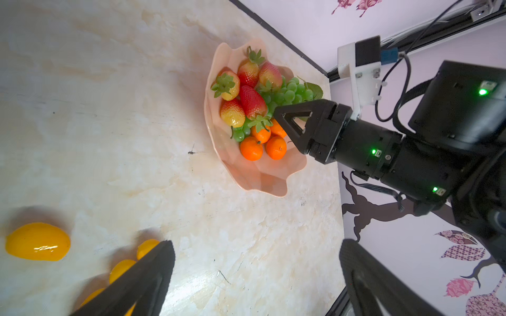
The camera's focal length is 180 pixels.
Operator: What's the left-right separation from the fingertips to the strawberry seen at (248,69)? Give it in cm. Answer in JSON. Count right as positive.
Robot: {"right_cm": -0.9}
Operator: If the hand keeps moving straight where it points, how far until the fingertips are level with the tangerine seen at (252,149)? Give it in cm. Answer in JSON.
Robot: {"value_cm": 21.3}
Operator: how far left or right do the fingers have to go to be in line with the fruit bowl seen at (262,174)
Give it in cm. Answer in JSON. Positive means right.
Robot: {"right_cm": 1.5}
